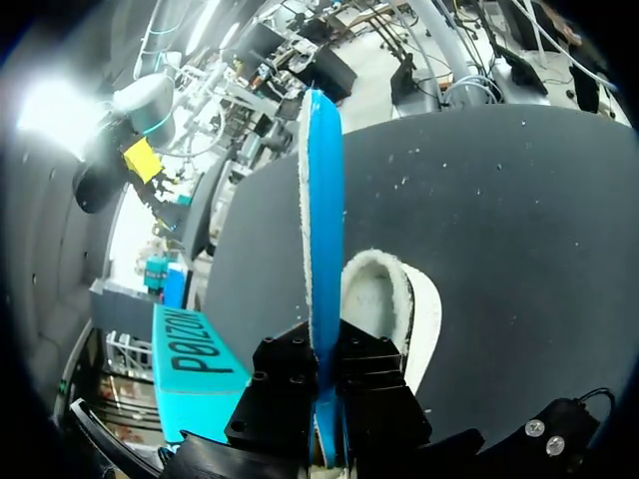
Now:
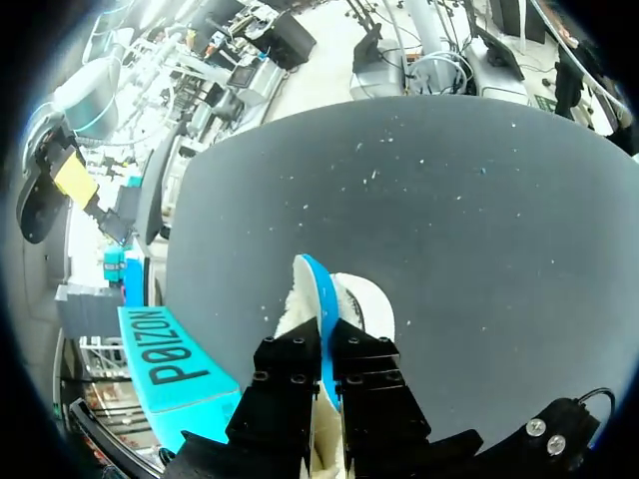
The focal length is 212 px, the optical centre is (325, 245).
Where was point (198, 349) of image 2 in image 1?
[226, 351]
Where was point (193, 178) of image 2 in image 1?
[241, 196]
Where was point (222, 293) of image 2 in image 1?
[259, 297]
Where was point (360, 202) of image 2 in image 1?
[393, 205]
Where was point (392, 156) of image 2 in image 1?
[419, 163]
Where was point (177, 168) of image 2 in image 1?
[226, 193]
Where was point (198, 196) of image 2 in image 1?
[246, 211]
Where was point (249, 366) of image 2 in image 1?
hidden
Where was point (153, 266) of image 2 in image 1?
[195, 280]
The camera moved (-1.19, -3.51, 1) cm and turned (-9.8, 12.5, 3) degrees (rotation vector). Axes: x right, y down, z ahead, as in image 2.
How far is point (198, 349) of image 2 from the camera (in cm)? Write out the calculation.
Match in image 1: (226, 351)
Lens distortion: too large to triangulate
Depth ≈ 30.8 cm
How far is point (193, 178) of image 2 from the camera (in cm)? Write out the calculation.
Match in image 1: (241, 196)
Lens distortion: too large to triangulate
Depth ≈ 42.2 cm
